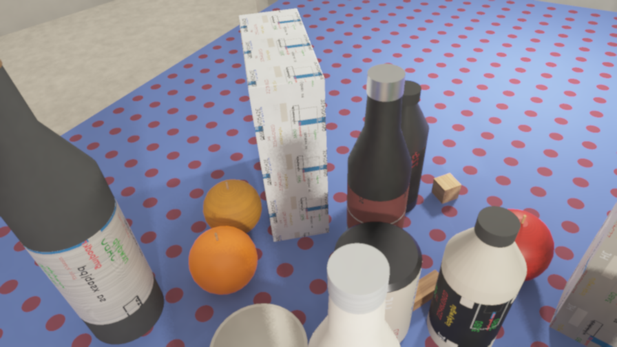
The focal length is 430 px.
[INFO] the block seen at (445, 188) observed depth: 536 mm
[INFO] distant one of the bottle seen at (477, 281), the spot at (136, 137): the spot at (136, 137)
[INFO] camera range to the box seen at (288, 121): 406 mm
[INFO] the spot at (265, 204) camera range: 565 mm
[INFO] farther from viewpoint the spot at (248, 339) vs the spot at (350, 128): the spot at (350, 128)
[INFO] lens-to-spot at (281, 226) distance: 502 mm
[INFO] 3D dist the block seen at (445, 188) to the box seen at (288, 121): 239 mm
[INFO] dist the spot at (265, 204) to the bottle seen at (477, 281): 300 mm
